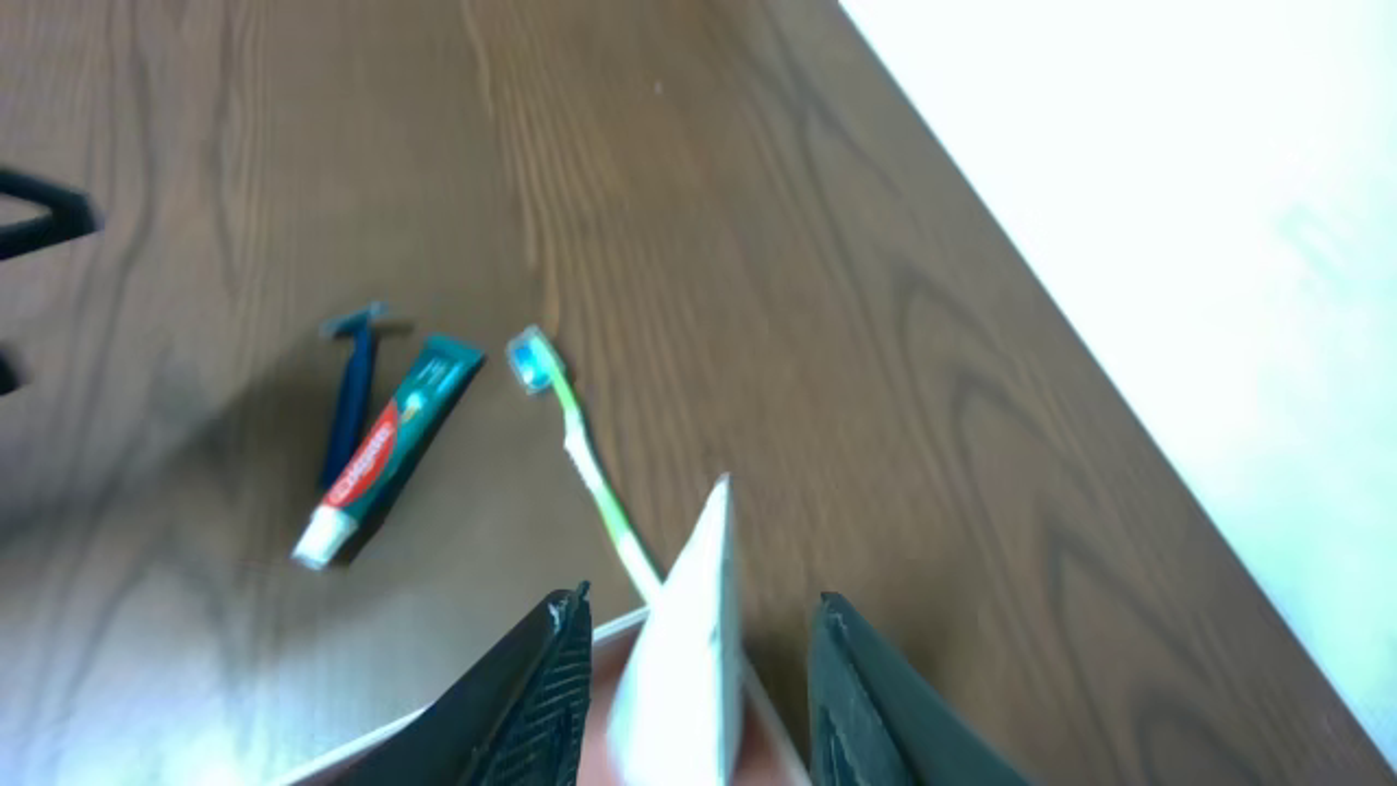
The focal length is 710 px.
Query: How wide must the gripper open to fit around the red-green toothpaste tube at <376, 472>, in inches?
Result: 1.2in
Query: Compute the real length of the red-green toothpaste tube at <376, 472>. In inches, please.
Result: 5.8in
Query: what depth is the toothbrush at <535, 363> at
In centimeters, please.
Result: 42.4cm
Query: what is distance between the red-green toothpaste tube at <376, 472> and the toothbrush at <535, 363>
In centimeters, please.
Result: 10.8cm
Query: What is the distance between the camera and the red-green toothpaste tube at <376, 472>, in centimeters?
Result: 37.0cm
